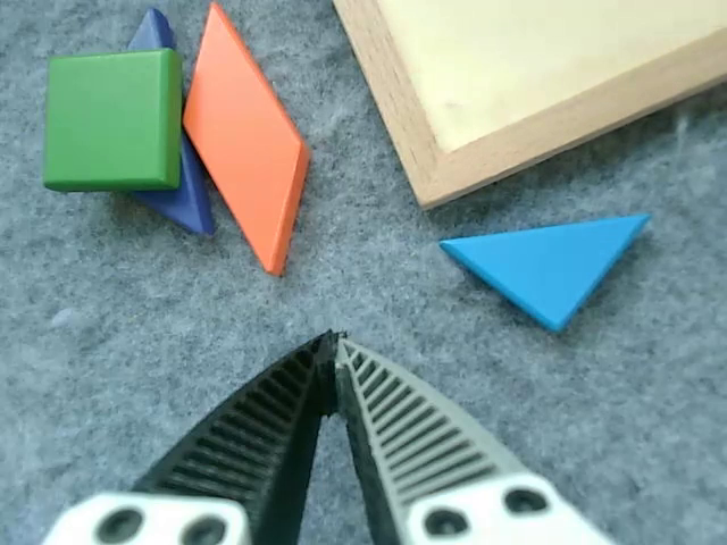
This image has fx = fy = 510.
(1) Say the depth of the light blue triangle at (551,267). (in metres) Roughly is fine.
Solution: Around 0.11 m
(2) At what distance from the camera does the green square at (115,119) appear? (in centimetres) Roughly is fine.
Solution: Around 13 cm
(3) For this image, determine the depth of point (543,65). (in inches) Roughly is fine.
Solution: Around 5 in
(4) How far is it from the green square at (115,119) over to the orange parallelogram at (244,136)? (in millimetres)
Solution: Around 32 mm
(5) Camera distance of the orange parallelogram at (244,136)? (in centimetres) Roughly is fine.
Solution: Around 13 cm
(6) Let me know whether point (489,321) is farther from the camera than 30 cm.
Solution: No
